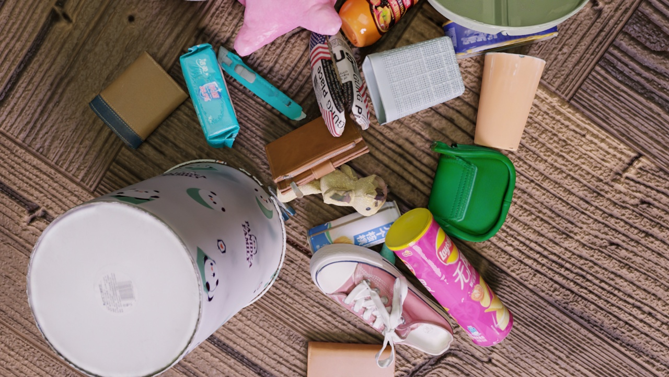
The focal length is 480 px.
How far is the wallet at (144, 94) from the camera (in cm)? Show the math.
Edge pixels: (110, 129), (166, 72)
True span ~ 11.4 cm
Span in the image = sqrt((166 - 110)**2 + (129 - 72)**2) = 80 px
Distance from the camera = focal length * true span / span in the image = 480 * 11.4 / 80 = 68.4 cm
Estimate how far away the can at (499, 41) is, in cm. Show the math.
Edge pixels: (442, 28), (558, 33)
True span ~ 15.5 cm
Span in the image = sqrt((558 - 442)**2 + (33 - 28)**2) = 116 px
Distance from the camera = focal length * true span / span in the image = 480 * 15.5 / 116 = 64.1 cm
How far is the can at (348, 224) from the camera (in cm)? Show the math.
Edge pixels: (309, 245), (400, 215)
True span ~ 13.7 cm
Span in the image = sqrt((400 - 309)**2 + (245 - 215)**2) = 96 px
Distance from the camera = focal length * true span / span in the image = 480 * 13.7 / 96 = 68.5 cm
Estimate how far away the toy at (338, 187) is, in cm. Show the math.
Edge pixels: (277, 190), (381, 207)
True span ~ 14.6 cm
Span in the image = sqrt((381 - 277)**2 + (207 - 190)**2) = 105 px
Distance from the camera = focal length * true span / span in the image = 480 * 14.6 / 105 = 66.7 cm
